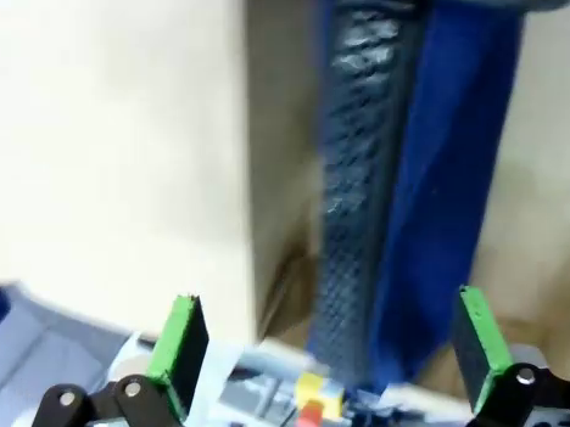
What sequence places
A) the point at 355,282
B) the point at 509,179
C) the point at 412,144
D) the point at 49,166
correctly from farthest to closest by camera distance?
the point at 509,179 → the point at 49,166 → the point at 355,282 → the point at 412,144

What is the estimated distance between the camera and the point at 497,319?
0.887ft

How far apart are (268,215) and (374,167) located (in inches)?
3.08

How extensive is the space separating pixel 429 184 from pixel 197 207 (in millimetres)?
93

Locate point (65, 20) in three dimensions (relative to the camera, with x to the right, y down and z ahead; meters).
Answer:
(-0.078, -0.066, 0.132)

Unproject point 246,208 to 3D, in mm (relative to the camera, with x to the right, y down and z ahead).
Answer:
(-15, -2, 177)

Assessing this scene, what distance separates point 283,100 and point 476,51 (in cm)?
8.0

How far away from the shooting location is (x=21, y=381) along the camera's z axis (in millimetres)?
2693

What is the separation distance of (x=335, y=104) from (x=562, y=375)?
8.01 inches

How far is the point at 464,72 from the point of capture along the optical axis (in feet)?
0.37

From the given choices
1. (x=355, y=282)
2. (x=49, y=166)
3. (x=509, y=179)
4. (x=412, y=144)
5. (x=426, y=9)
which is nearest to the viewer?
(x=426, y=9)

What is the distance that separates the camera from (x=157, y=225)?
0.19 metres

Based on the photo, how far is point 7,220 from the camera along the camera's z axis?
0.22 metres

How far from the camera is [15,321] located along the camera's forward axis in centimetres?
288.1

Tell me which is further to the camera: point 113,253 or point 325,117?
point 113,253

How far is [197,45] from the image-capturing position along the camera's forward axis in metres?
0.13

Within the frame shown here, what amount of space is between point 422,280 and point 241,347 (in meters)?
0.12

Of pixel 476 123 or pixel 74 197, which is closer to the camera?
pixel 476 123

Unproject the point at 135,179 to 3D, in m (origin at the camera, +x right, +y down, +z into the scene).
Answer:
(-0.062, -0.014, 0.176)

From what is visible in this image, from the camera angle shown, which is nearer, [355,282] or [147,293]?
[355,282]

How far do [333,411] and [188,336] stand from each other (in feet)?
2.07

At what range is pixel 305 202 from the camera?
0.777ft

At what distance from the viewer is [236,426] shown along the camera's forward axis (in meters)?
0.75
